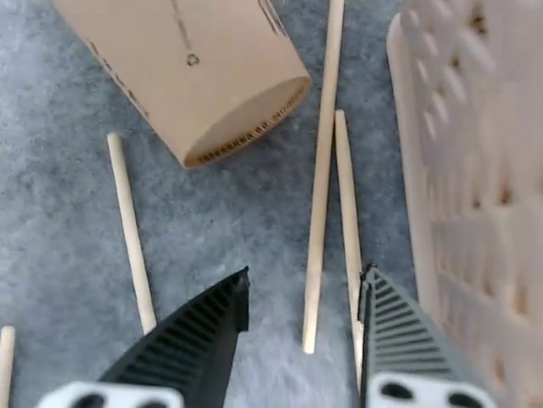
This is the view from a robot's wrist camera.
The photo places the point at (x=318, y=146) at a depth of 143 mm.
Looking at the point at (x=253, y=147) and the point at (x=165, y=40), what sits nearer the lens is the point at (x=165, y=40).
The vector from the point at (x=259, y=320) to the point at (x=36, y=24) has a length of 163 mm.
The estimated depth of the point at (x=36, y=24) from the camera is 172 mm.
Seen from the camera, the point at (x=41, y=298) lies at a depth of 169 mm.
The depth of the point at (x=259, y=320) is 148 mm.
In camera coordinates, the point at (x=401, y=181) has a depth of 138 mm.
